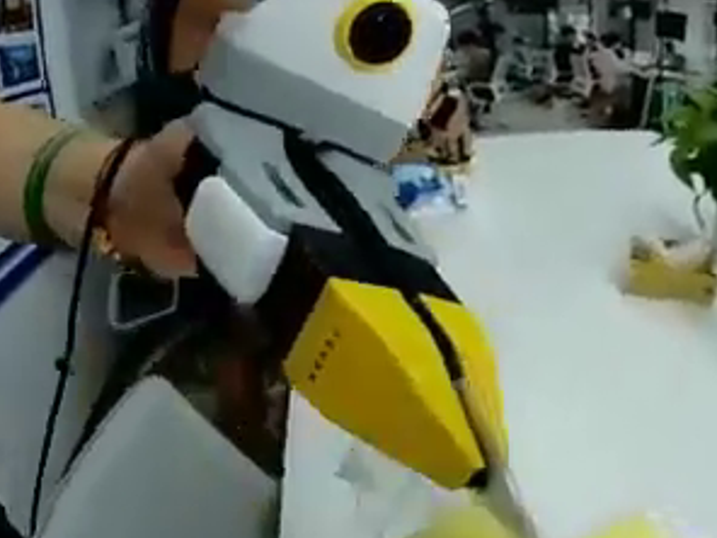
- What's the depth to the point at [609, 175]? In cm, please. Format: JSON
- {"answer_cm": 119}
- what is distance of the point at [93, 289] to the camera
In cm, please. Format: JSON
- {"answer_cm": 193}
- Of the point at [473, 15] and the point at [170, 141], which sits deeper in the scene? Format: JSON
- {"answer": "point at [473, 15]"}
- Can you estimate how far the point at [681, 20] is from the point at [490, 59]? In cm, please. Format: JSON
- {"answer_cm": 225}
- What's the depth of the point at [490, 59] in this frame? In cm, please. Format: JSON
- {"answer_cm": 544}
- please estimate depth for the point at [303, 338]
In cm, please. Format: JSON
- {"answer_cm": 11}
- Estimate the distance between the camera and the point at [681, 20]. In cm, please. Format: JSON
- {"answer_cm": 441}
